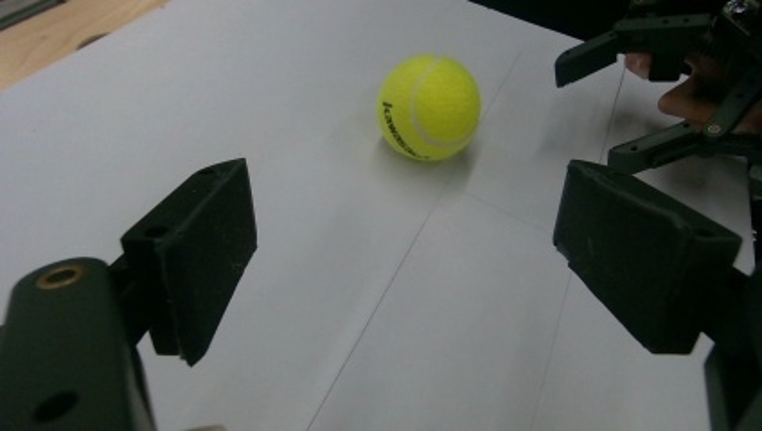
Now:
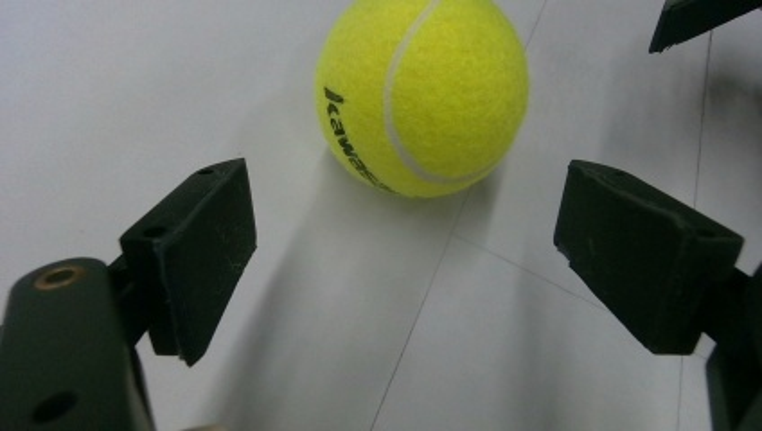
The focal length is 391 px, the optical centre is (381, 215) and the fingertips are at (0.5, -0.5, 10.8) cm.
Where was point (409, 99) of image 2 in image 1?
[421, 103]
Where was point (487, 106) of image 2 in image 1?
[456, 107]
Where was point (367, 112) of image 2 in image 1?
[403, 110]
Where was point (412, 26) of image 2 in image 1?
[423, 73]
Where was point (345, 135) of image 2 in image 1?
[392, 122]
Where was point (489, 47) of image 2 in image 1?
[457, 82]
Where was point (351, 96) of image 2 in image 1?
[395, 103]
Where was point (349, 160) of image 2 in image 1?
[393, 136]
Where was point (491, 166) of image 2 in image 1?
[465, 139]
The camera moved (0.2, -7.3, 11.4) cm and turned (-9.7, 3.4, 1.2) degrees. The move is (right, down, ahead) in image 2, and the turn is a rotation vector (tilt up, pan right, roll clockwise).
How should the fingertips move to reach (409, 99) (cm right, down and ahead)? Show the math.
In image 1: (421, 103)
Lens distortion: small
Corrected for the turn = (421, 103) rotated by (9.7, -3.4, -1.2) degrees = (396, 27)
Disparity in y = 27 - 99 = -72 px
Pixels from centre = 27 - 215 = -188 px
Depth = (focal length * move down - pixels from centre * move ahead) / disparity = (391 * (-7.3) - (-188) * 11.4) / (-72) = (-2854.3 - (-2143.2)) / (-72) = -711.1 / (-72) = 9.9 cm
Right of the camera = (x - centre x) * depth / focal length = (409 - 381) * 9.9 / 391 = 0.7 cm
Down from the camera = (y - centre y) * depth / focal length = (99 - 215) * 9.9 / 391 = -2.9 cm
From the fingertips = (right, down, depth) - fingertips = (0.7, -2.9, 9.9) - (0.5, -0.5, 10.8) = (0.2, -2.4, -0.9) cm
Would closing now pinch that exact spot? no
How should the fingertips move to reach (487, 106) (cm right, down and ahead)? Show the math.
In image 1: (456, 107)
Lens distortion: small
Corrected for the turn = (456, 107) rotated by (9.7, -3.4, -1.2) degrees = (433, 32)
Disparity in y = 32 - 106 = -74 px
Pixels from centre = 32 - 215 = -183 px
Depth = (focal length * move down - pixels from centre * move ahead) / disparity = (391 * (-7.3) - (-183) * 11.4) / (-74) = (-2854.3 - (-2086.2)) / (-74) = -768.1 / (-74) = 10.4 cm
Right of the camera = (x - centre x) * depth / focal length = (487 - 381) * 10.4 / 391 = 2.8 cm
Down from the camera = (y - centre y) * depth / focal length = (106 - 215) * 10.4 / 391 = -2.9 cm
From the fingertips = (right, down, depth) - fingertips = (2.8, -2.9, 10.4) - (0.5, -0.5, 10.8) = (2.3, -2.4, -0.4) cm
Would closing now pinch that exact spot? no
